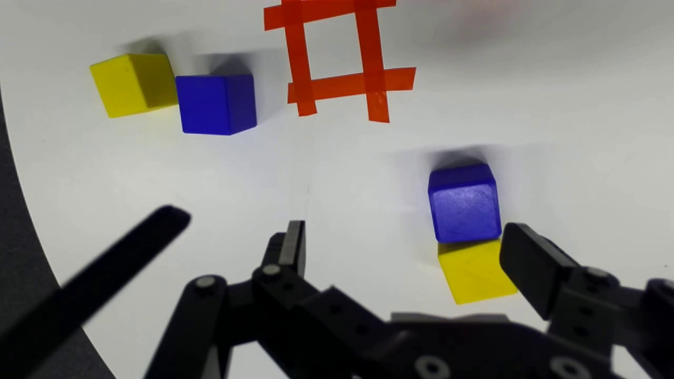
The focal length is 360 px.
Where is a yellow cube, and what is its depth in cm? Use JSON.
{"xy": [134, 78], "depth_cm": 32.5}
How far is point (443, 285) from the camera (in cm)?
35.7
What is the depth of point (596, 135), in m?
0.28
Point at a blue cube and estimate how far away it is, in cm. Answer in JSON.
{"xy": [216, 98], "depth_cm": 30.8}
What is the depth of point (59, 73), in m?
0.41
